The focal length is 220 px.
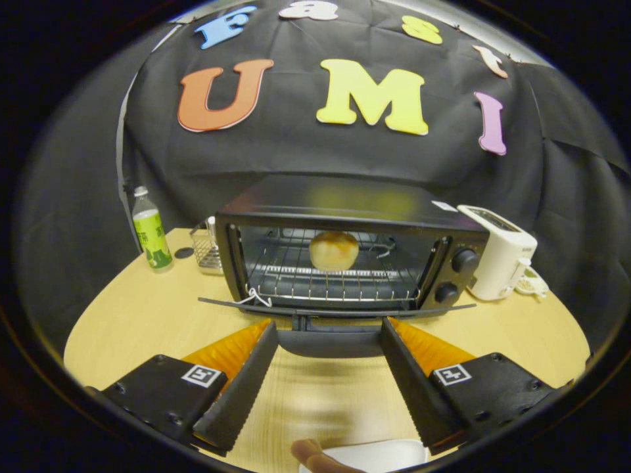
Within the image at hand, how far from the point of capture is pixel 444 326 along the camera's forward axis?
27.5 centimetres

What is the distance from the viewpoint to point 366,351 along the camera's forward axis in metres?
0.14

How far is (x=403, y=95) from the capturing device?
19.19 inches

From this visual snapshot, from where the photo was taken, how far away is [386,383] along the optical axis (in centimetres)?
19.3

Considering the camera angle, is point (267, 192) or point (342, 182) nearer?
point (267, 192)

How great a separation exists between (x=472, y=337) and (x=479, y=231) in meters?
0.21

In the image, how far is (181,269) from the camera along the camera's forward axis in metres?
0.41

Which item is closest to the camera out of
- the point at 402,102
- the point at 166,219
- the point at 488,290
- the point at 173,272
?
the point at 488,290

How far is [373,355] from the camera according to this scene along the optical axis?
0.14 metres

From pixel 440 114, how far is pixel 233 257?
2.418 ft

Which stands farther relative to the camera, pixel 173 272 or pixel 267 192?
pixel 173 272

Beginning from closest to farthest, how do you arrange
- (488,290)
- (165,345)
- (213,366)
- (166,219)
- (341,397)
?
1. (213,366)
2. (341,397)
3. (165,345)
4. (488,290)
5. (166,219)

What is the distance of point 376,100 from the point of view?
49.7 centimetres

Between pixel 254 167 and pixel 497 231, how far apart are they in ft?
1.98

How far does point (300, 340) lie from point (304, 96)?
65.1 centimetres

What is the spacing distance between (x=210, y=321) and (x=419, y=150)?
2.311 ft

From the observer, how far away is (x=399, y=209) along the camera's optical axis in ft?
0.79

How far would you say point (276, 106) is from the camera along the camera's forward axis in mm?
498

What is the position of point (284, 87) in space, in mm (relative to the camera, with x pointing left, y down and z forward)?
(100, -500, 477)

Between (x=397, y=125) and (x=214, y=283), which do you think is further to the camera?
(x=397, y=125)

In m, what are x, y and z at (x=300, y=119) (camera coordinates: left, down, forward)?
(0.046, -0.373, 0.517)

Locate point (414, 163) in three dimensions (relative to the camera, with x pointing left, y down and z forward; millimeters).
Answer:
(-289, -252, 559)

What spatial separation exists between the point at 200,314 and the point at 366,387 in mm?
278
